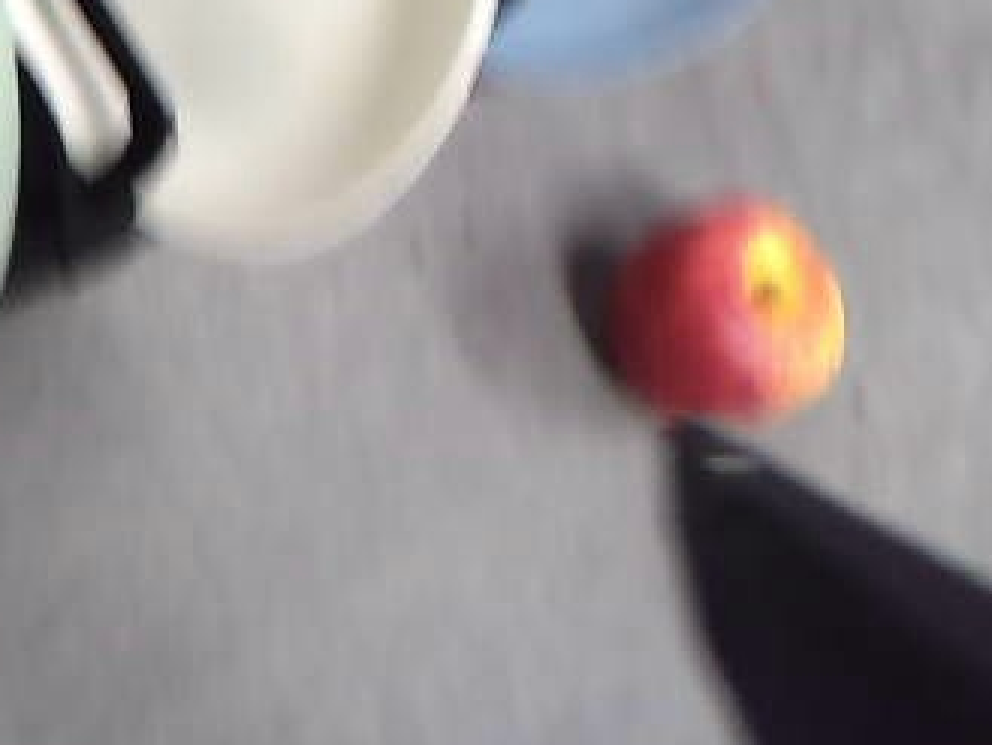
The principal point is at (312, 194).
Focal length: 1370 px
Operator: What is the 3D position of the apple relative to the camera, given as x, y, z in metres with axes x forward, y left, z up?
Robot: (0.441, -0.134, -0.036)
